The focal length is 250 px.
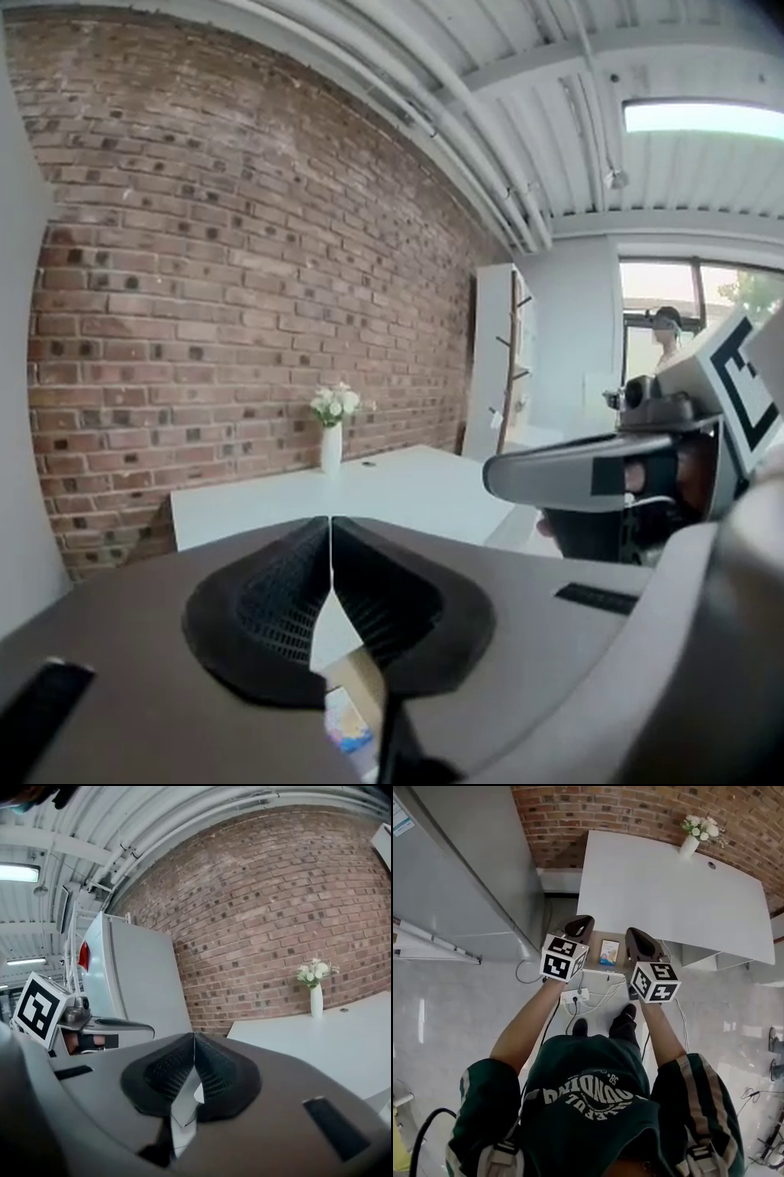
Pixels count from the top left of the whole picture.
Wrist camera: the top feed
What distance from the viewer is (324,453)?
857 mm

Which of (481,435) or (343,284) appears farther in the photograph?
(481,435)

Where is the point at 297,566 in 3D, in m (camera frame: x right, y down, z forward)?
(-0.032, 0.065, 0.077)

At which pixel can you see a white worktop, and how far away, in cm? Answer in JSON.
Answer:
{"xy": [285, 503], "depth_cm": 62.2}

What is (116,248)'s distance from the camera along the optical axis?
0.349 m

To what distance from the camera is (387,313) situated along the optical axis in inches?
44.82

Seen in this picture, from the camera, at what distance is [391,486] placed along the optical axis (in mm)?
853

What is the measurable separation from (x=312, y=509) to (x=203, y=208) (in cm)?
91.3

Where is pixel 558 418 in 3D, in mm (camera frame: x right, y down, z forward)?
(1662, 245, 2417)

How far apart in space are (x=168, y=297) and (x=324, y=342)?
52.5cm

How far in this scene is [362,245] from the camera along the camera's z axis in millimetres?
982

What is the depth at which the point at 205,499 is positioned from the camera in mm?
530

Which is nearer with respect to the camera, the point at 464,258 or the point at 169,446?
the point at 169,446

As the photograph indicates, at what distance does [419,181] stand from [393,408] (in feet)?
4.302

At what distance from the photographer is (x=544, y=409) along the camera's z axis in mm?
2477

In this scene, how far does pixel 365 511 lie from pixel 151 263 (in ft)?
2.910

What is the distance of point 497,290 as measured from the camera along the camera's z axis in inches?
66.45

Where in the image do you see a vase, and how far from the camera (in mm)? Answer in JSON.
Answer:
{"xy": [330, 446], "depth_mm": 851}

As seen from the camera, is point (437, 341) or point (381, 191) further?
point (437, 341)
